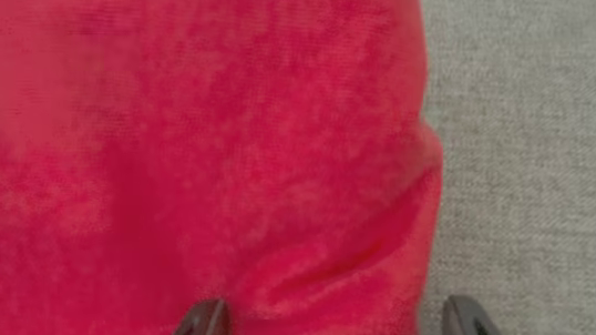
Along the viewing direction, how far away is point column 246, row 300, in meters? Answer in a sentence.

The range from the camera to point column 246, row 300 is 0.100 meters.

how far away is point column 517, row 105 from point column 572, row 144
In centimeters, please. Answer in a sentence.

Point column 517, row 105 lies at a distance from point column 572, row 144 of about 1.7 centimeters.

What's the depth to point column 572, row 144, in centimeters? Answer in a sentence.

The distance from the camera to point column 572, row 144 is 12.6 centimeters.

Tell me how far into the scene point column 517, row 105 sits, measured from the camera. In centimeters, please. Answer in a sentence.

Seen from the camera, point column 517, row 105 lies at a depth of 13.6 centimeters.

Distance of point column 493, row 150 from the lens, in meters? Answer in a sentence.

The distance between the lens and point column 493, row 150 is 0.127 meters.

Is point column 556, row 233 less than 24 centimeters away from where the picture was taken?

yep

